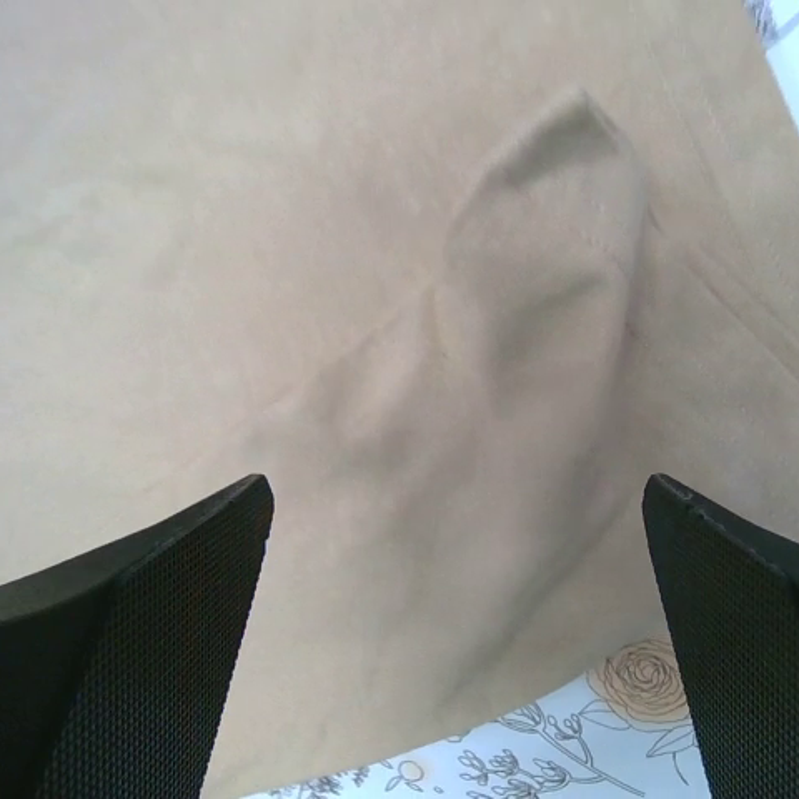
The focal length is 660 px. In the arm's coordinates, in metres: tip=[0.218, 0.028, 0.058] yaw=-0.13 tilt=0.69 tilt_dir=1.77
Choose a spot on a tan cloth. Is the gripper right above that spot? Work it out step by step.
Tan cloth: at (212, 267)
Going straight down, the gripper lands at: (498, 437)
Error right in the image ~ -0.091 m
Error up in the image ~ 0.049 m
Image right, in the arm's axes = (cos(yaw), sin(yaw)) = (cos(-0.13), sin(-0.13)) = (0.992, -0.130)
Image up, in the arm's axes = (-sin(yaw), cos(yaw)) = (0.130, 0.992)
Move = error right * image right + error up * image up = -0.091 * (0.992, -0.130) + 0.049 * (0.130, 0.992) = (-0.084, 0.060) m
Target = tip + move = (0.218, 0.028) + (-0.084, 0.060) = (0.134, 0.088) m
Length of the move = sqrt((-0.084)**2 + 0.060**2) = 0.103 m
Lined up (within 0.02 m)? 0.103 >= 0.02, so no
